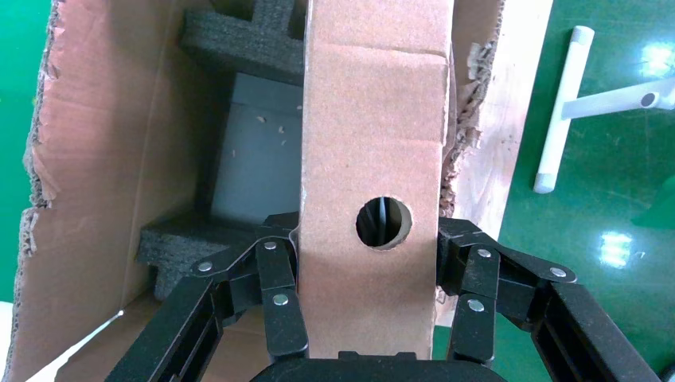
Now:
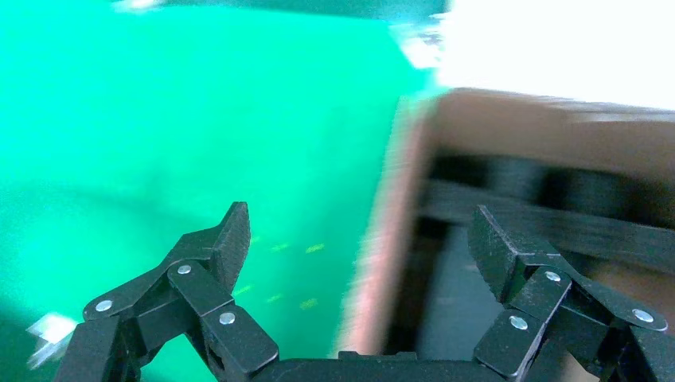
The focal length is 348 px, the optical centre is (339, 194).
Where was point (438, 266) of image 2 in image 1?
[222, 132]
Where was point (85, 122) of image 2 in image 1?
out of view
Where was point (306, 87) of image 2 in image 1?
out of view
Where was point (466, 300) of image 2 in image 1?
[248, 162]
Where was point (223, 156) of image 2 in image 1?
out of view
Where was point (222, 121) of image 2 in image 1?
out of view
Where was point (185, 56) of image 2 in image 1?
out of view
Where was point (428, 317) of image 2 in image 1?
[215, 182]
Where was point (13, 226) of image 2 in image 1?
out of view
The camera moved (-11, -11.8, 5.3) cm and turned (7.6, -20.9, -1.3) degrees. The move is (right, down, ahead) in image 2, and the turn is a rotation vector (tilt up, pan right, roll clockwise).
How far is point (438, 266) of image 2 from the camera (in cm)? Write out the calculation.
Match in image 1: (222, 132)
Lens distortion: small
Without the rotation = (222, 132) rotated by (-7.6, 20.9, 1.3) degrees = (355, 180)
Disparity in y = 180 - 266 = -86 px
Pixels from centre = 180 - 194 = -14 px
Depth = (focal length * move down - pixels from centre * move ahead) / disparity = (348 * (-11.8) - (-14) * 5.3) / (-86) = (-4106.4 - (-74.2)) / (-86) = -4032.2 / (-86) = 46.9 cm
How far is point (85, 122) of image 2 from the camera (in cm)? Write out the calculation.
Match in image 1: out of view, so can't triangulate
Estimated depth: about 59.9 cm
